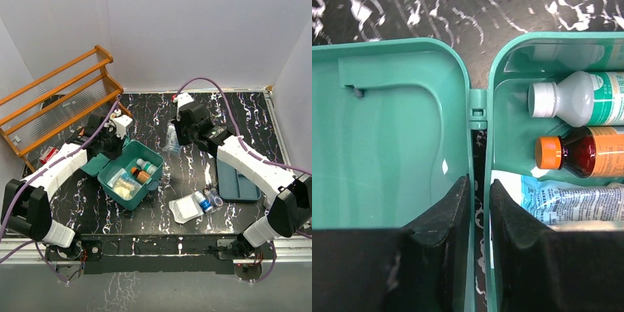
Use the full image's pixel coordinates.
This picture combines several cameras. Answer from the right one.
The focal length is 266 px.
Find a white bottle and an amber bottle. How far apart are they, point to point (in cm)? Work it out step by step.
White bottle: at (596, 100), depth ≈ 19.6 cm
Amber bottle: at (604, 152), depth ≈ 20.5 cm
Gap across the image ≈ 4.0 cm
Depth gap = 20.5 − 19.6 = 0.9 cm
Total distance = √(gap across the image² + depth gap²) = √(4.0² + 0.9²) = 4.1 cm
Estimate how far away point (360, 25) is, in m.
0.237
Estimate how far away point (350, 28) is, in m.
0.237
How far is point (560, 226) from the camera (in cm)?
22.8
